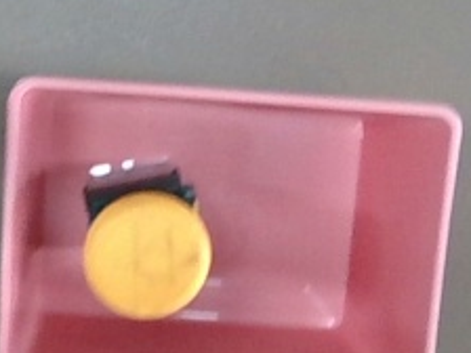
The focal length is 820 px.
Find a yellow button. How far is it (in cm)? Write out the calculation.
Position in the image: (146, 261)
Endpoints: (85, 241), (211, 241)
Apparent size = 211 - 85 = 126 px
True size ≈ 3.8 cm
Depth = focal length * true size / apparent size = 820 * 3.8 / 126 = 24.7 cm
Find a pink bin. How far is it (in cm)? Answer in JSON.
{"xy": [398, 240], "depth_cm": 29.0}
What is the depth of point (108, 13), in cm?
31.9
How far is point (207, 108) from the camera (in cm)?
32.2
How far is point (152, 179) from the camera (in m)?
0.293
